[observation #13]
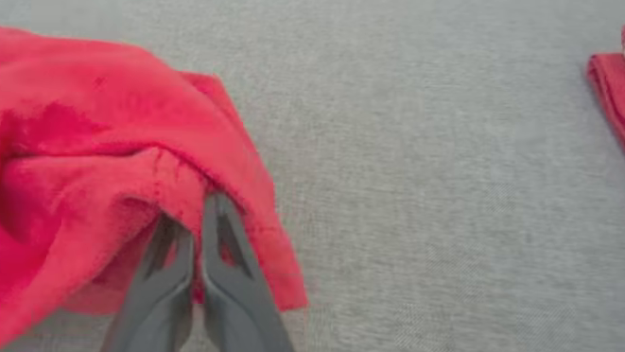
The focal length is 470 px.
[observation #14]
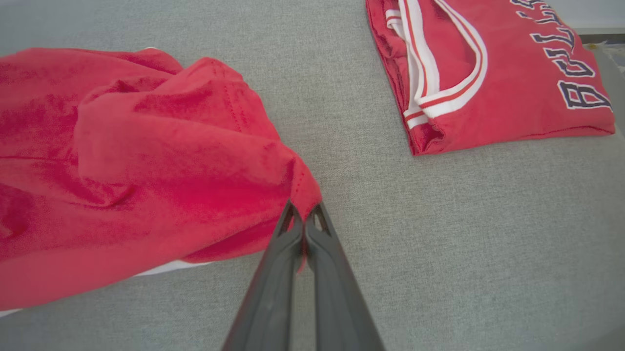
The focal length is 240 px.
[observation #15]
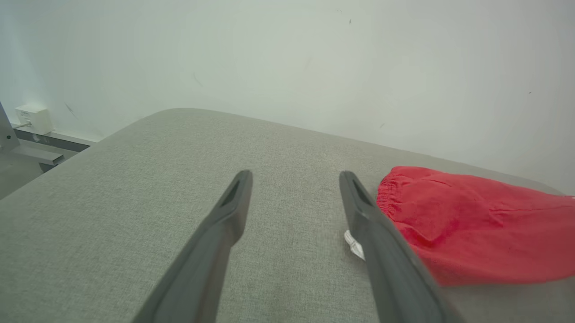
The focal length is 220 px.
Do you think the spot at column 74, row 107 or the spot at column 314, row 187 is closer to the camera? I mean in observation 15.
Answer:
The spot at column 314, row 187
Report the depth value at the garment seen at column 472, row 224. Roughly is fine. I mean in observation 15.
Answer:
255 mm
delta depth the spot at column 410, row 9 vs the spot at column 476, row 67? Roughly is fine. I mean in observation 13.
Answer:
43 mm
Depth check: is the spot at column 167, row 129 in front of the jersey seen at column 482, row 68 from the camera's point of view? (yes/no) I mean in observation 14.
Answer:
Yes
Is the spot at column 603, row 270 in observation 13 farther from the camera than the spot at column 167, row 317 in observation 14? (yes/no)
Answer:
Yes
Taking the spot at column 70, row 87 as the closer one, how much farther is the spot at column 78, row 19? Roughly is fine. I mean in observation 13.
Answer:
146 mm
